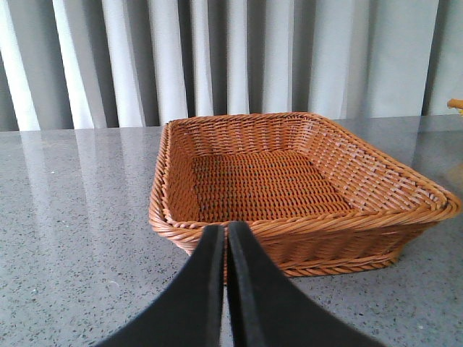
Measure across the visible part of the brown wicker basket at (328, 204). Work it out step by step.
True size ≈ 25.6 cm
Opposite edges: (157, 162), (433, 224)
Apparent size = √((433 − 157)² + (224 − 162)²) = 283 px
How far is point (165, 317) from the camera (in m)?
0.07
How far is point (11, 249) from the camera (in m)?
0.34
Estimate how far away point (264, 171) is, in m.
0.48
